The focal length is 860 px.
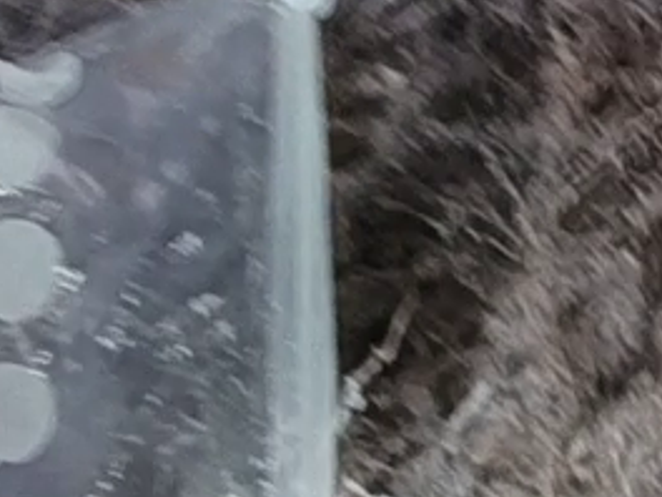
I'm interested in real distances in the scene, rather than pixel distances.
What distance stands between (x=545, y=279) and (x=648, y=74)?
7.6 centimetres

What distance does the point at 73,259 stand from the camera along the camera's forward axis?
29.6 centimetres

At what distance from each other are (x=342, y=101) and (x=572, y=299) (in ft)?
0.33

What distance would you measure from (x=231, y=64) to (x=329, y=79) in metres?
0.04

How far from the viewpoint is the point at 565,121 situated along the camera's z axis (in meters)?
0.27

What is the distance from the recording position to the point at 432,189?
274 millimetres

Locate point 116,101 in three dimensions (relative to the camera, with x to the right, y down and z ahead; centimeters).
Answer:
(-7.8, -5.2, 30.1)

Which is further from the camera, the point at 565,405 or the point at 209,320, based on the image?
the point at 209,320

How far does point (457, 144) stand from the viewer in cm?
27.4

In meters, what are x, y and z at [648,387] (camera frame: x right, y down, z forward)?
(0.097, 0.044, 0.251)

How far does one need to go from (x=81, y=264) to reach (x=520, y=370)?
6.03 inches

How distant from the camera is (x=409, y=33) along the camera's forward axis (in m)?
0.28

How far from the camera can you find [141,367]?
0.28 meters

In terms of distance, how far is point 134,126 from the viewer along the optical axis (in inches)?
11.74

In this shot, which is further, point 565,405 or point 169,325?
point 169,325

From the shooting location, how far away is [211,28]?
29.8 centimetres

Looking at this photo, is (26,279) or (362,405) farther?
(26,279)

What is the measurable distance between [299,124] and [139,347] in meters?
0.09

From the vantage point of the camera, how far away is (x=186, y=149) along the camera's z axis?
0.29 metres

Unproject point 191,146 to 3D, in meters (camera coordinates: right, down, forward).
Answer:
(-0.048, -0.035, 0.292)
